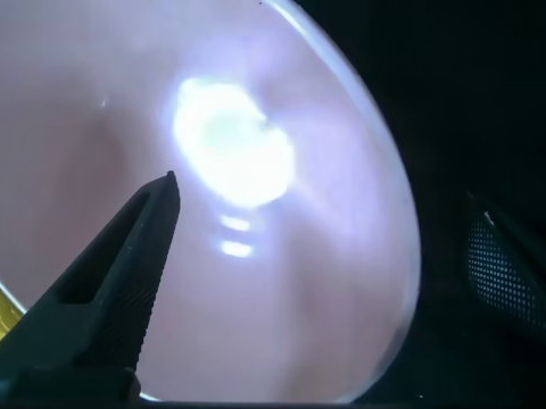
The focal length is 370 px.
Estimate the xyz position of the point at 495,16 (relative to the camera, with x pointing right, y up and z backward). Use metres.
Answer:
(0.066, 0.056, -0.107)

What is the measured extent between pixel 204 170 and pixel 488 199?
113 millimetres

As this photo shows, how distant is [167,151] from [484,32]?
12.5 centimetres

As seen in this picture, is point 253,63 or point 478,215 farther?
point 253,63

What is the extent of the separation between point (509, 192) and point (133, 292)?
12.6 cm

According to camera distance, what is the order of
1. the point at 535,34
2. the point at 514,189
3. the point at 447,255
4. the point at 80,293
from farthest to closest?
the point at 447,255, the point at 514,189, the point at 535,34, the point at 80,293

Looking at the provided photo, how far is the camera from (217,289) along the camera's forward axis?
0.166 m

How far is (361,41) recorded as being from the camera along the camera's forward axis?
12.3cm

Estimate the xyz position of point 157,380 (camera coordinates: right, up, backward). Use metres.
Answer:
(-0.045, -0.069, -0.145)

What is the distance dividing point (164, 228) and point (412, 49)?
0.097 metres

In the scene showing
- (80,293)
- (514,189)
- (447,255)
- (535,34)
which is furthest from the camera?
(447,255)

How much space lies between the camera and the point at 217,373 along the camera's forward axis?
14.6cm

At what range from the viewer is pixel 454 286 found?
153 mm

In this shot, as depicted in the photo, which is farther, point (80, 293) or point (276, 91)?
point (276, 91)

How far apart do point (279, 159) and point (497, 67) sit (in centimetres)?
8.0

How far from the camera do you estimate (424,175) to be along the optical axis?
0.446ft

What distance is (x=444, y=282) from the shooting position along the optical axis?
154 mm

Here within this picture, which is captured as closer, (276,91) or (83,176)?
(276,91)

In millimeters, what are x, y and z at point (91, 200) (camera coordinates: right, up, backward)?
(-78, 2, -161)

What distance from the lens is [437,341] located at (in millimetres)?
170

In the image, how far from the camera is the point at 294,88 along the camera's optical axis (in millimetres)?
128

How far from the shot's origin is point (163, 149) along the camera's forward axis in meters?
0.162

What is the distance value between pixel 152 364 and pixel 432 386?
13.8 cm
